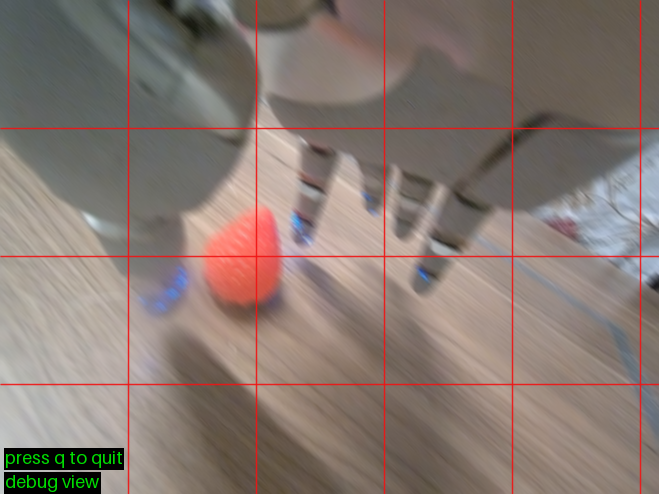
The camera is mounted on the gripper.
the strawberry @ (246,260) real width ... 0.036 m.
